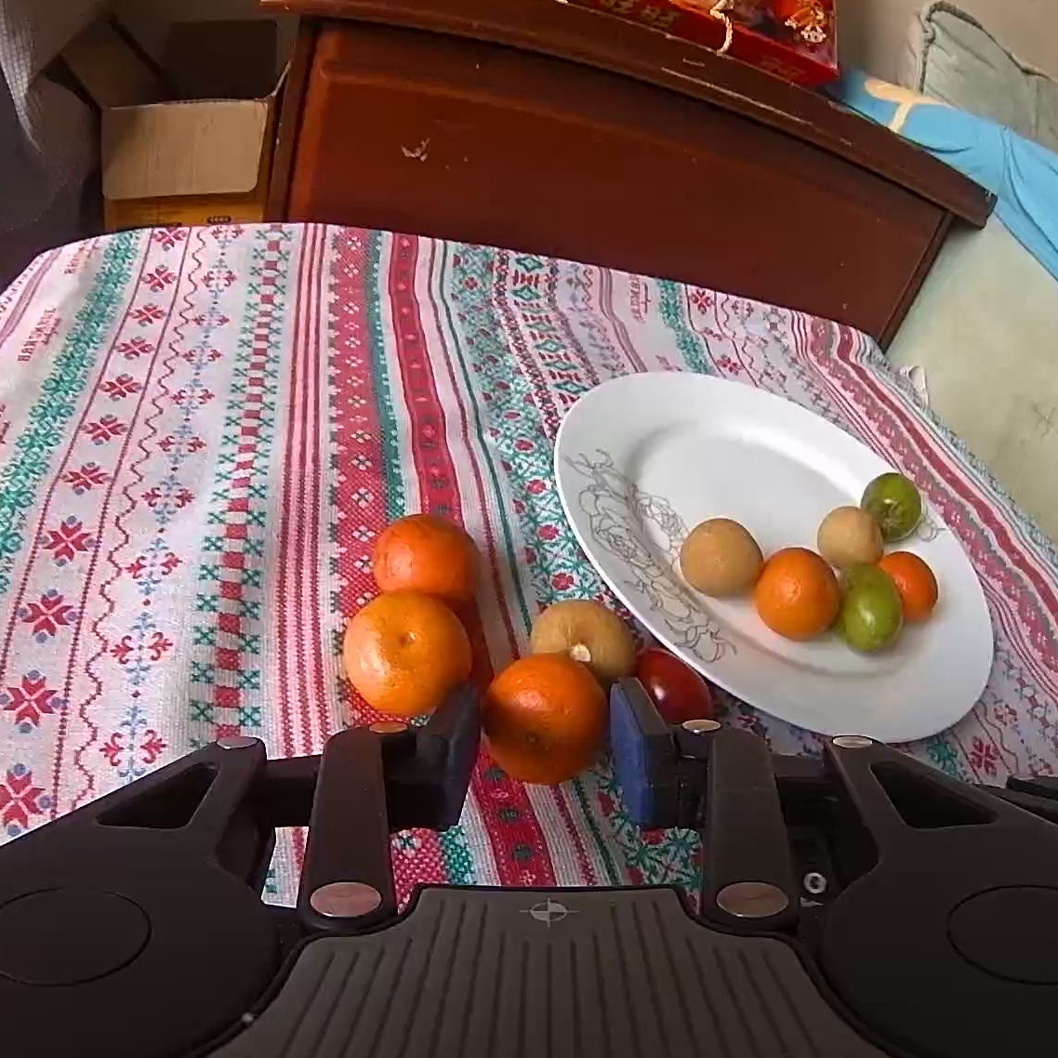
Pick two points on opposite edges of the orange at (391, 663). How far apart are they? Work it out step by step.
Real size ≈ 3.2 cm
Edge pixels: (360, 693), (450, 609)
Size in the image = √((450 − 360)² + (693 − 609)²) = 123 px
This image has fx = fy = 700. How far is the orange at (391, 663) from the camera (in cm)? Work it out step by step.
Depth = focal length × real size ÷ size in the image = 700 × 3.2 ÷ 123 = 18.2 cm
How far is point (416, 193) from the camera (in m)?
0.340
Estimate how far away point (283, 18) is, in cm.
53.5
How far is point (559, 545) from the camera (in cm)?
23.9
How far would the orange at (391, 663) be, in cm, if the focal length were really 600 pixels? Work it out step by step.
Depth = focal length × real size ÷ size in the image = 600 × 3.2 ÷ 123 = 15.6 cm
